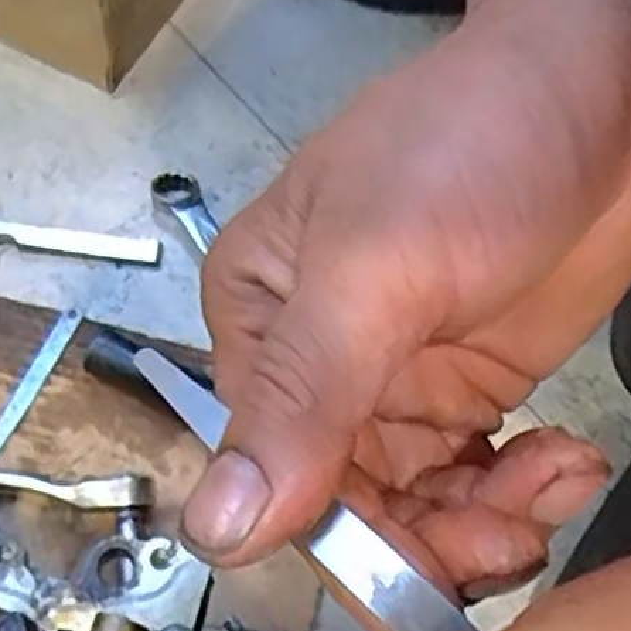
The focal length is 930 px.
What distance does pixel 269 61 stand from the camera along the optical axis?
1.939 ft

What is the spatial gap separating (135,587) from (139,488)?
0.116 meters

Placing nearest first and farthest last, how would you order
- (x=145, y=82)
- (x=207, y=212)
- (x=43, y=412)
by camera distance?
(x=43, y=412)
(x=207, y=212)
(x=145, y=82)

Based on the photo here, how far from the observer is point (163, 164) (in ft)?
1.776

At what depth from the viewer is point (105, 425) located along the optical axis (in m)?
0.462

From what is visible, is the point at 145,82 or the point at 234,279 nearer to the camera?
the point at 234,279

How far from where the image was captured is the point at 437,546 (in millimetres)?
169

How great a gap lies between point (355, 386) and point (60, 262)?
0.375m

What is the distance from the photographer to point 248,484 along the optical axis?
0.161 m

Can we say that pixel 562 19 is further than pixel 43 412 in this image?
No

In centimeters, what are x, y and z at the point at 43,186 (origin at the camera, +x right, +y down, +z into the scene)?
(-15.9, -7.6, 53.0)

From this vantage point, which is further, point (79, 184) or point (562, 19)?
point (79, 184)

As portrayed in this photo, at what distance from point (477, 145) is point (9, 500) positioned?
13.65 inches

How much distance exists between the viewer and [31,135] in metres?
0.543

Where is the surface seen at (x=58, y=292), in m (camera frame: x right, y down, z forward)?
(-0.140, -0.013, 0.497)

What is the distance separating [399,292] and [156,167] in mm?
404

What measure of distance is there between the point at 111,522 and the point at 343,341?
313 mm

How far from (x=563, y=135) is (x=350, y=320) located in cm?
5.0

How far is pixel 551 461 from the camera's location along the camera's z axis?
0.175 m

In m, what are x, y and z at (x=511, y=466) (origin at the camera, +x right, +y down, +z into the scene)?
(0.036, 0.028, 0.181)

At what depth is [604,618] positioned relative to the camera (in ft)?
0.443

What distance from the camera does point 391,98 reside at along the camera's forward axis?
7.04 inches

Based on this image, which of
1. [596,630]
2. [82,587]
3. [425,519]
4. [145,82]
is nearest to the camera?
[596,630]
